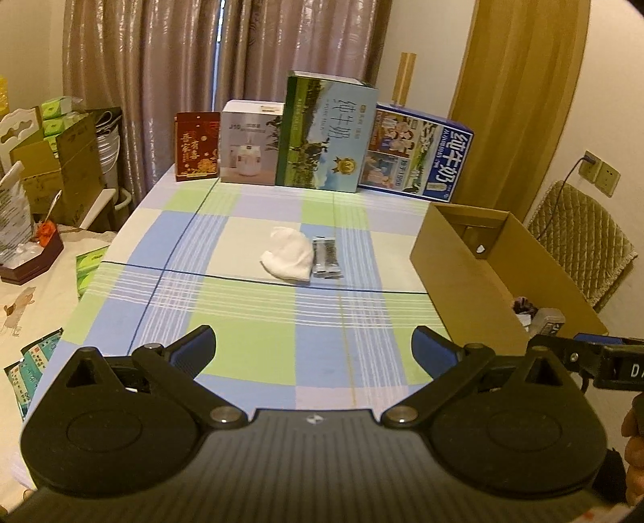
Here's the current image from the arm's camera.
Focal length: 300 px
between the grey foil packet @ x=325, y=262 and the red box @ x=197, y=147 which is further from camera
The red box

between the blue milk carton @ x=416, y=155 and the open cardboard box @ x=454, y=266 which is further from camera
The blue milk carton

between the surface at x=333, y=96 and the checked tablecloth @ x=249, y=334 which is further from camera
The surface at x=333, y=96

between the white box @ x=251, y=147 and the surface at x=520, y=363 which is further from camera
The white box @ x=251, y=147

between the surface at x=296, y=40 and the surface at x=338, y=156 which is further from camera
The surface at x=296, y=40

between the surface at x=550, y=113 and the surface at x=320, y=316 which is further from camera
The surface at x=550, y=113

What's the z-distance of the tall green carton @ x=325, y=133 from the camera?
63.3cm

